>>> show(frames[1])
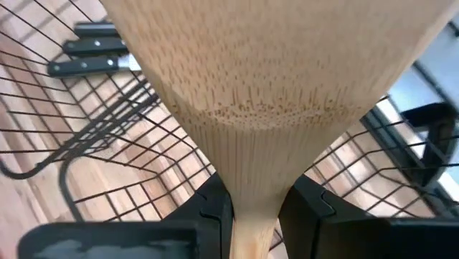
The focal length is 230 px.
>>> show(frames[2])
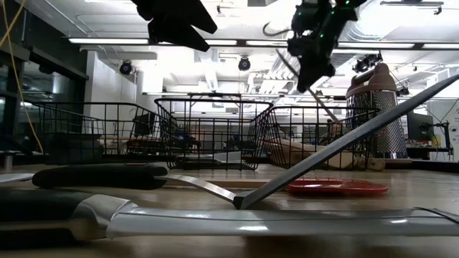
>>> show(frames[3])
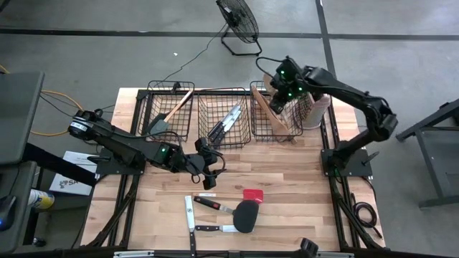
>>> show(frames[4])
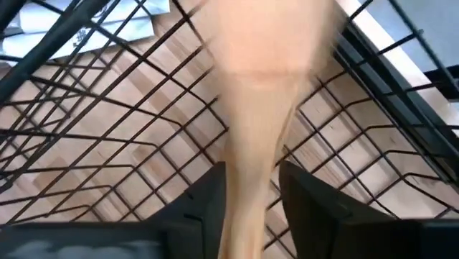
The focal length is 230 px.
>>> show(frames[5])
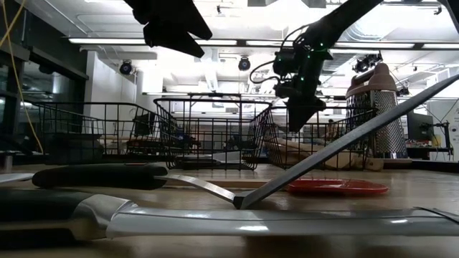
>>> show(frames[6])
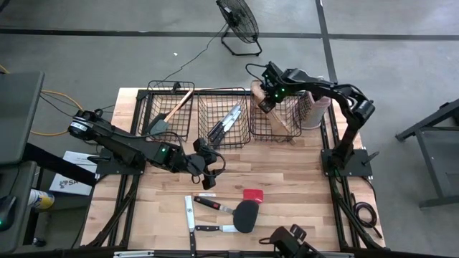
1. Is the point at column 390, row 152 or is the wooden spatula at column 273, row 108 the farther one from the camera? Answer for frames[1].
the point at column 390, row 152
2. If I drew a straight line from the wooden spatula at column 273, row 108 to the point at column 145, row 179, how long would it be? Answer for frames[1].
approximately 11.0 inches
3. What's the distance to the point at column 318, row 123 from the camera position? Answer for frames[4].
approximately 7.7 inches
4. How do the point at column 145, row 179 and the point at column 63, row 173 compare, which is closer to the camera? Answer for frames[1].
the point at column 63, row 173
